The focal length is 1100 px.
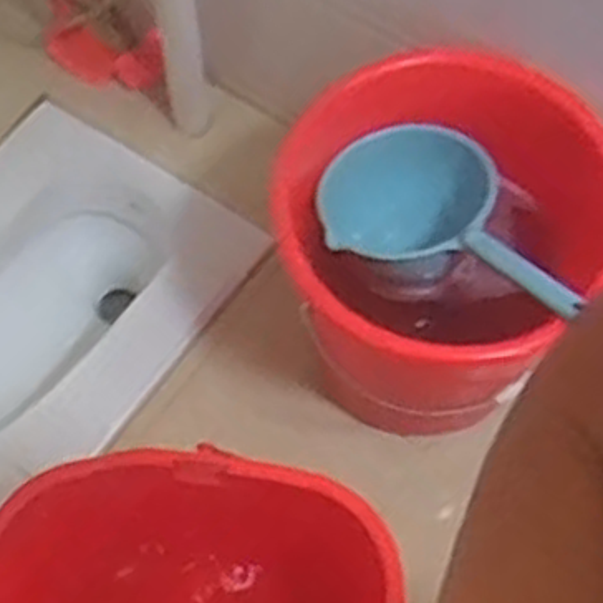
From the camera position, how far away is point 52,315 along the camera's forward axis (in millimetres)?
1637

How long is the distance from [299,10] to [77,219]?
464mm

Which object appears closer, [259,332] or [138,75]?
[259,332]

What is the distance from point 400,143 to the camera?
4.007 ft

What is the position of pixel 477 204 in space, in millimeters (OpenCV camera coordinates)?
(199, -108, 1260)

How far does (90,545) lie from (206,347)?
0.315 m

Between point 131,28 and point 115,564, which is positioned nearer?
point 115,564

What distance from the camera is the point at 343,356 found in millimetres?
1196

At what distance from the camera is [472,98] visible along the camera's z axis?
120.4 cm

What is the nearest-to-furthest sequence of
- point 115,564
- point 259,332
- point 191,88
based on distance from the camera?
point 115,564 < point 259,332 < point 191,88

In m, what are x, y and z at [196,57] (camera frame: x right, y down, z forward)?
(-0.143, -0.329, 1.513)

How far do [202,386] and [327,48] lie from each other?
0.462 m

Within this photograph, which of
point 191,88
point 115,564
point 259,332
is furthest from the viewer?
point 191,88

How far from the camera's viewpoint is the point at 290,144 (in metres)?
1.190

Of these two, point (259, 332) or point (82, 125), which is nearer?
point (259, 332)

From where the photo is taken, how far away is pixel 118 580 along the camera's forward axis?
117.2cm

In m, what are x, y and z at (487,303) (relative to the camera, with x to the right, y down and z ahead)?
(0.207, 0.004, 1.234)

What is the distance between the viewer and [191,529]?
4.049 ft

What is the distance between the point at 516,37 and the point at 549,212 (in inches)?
7.92

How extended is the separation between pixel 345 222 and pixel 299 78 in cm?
33.1

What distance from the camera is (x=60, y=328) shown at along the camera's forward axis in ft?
5.406

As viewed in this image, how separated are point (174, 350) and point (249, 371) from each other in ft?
0.333

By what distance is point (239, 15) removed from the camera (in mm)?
1435
